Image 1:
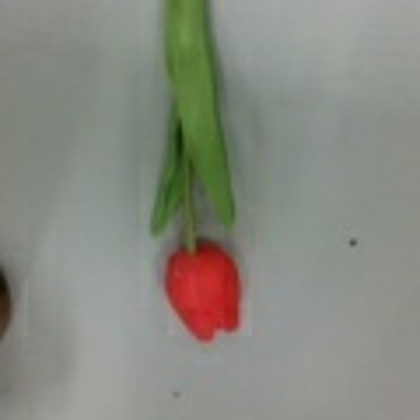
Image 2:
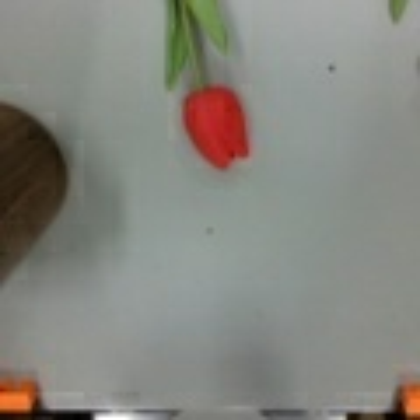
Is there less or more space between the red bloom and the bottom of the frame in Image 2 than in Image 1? more
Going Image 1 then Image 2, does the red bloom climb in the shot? yes
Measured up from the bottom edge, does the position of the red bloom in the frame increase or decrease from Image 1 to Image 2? increase
